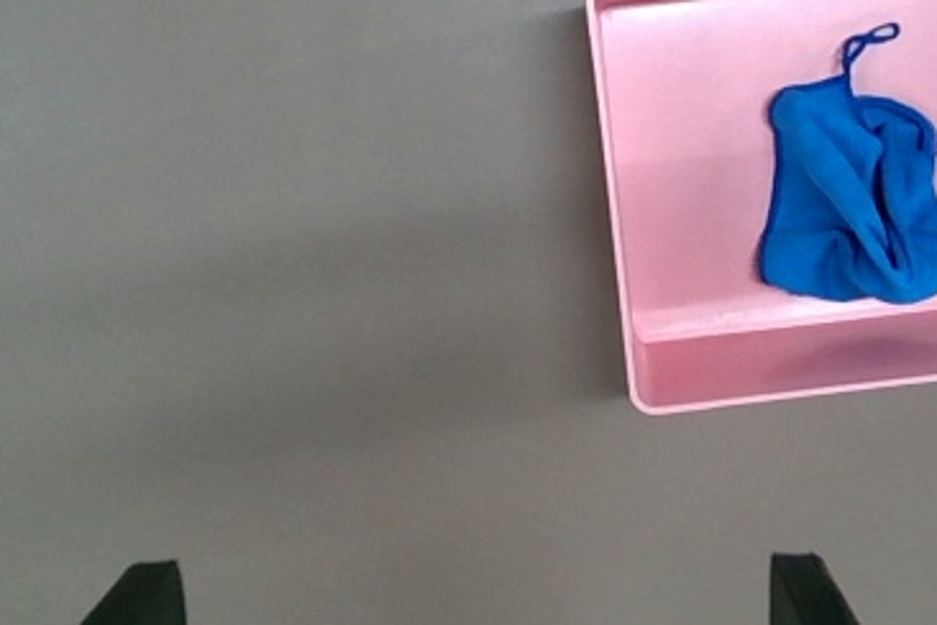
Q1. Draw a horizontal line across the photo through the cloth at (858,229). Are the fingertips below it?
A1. yes

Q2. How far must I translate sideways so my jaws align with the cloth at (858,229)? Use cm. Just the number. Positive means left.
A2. -19.1

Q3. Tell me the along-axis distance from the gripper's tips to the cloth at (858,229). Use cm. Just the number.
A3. 39.3

